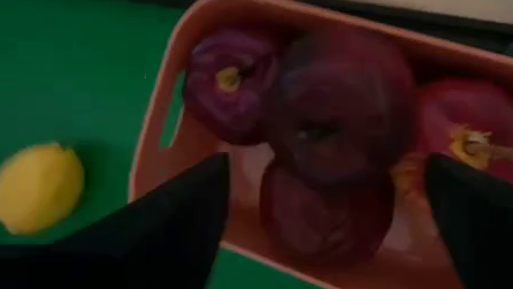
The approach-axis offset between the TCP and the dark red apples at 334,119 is 4.9 centimetres.
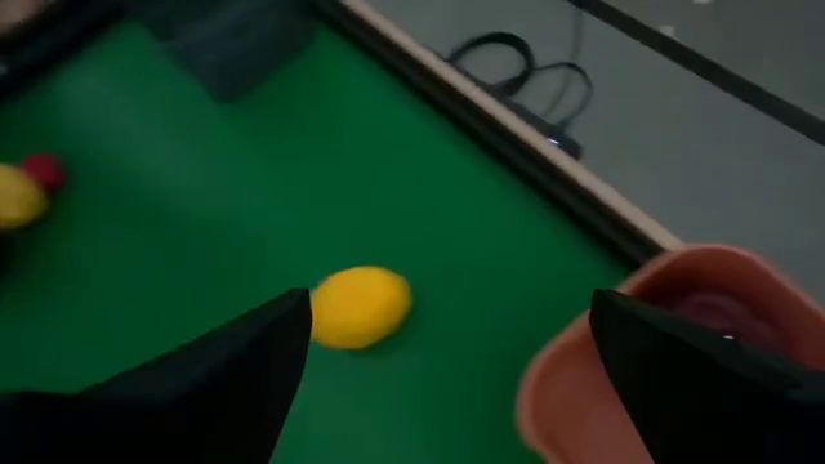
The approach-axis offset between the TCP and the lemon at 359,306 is 12.9 centimetres.
